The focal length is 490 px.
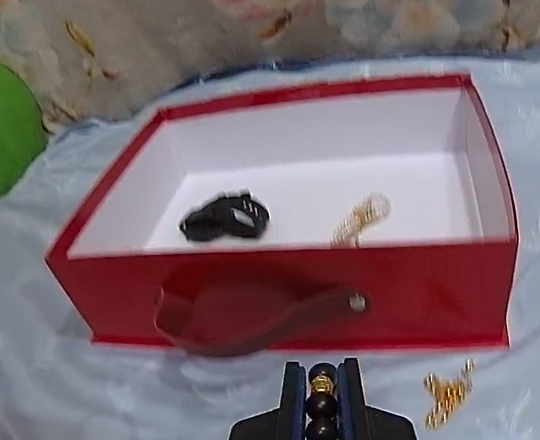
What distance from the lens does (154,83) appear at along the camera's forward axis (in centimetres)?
70.5

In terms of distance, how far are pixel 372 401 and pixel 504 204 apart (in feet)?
0.497

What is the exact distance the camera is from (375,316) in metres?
0.301

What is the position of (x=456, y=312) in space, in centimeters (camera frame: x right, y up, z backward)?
(11.6, -5.7, -28.5)

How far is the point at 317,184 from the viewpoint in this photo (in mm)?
488

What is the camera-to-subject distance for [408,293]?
28.3cm

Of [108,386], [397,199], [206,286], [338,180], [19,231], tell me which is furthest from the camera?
[19,231]

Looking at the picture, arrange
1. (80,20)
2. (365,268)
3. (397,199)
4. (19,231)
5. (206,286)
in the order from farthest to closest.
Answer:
(80,20) > (19,231) > (397,199) > (206,286) > (365,268)

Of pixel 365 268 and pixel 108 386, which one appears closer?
pixel 365 268

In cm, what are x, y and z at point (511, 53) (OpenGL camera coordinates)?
(29.8, 21.7, -53.9)

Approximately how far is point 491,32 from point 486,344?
438 millimetres

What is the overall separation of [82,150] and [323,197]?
414 millimetres

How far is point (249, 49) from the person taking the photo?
2.102 feet

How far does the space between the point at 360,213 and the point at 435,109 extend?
5.26 inches

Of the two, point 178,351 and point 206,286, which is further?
point 178,351

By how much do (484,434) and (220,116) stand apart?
0.399 m

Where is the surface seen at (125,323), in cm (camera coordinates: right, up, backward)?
(-11.4, -7.8, -36.4)

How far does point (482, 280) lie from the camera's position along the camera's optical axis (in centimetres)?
26.4

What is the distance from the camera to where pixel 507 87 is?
0.500 metres

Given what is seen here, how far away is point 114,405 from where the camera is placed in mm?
329

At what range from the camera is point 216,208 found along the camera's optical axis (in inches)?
17.50

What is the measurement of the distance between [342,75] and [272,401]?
0.405 meters
